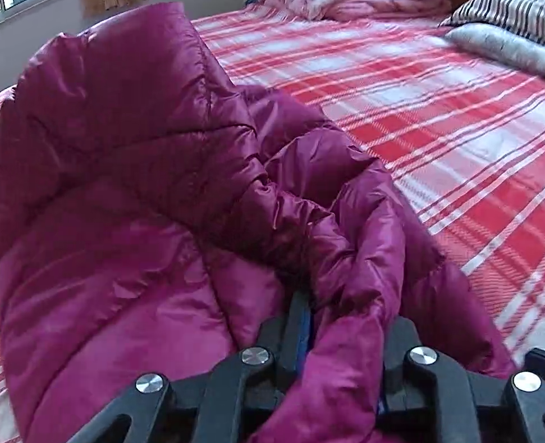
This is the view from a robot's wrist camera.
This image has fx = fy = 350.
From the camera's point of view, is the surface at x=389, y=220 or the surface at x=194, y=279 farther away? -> the surface at x=194, y=279
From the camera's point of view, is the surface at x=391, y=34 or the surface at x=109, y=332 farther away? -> the surface at x=391, y=34
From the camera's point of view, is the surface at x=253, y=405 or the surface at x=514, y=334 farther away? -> the surface at x=514, y=334
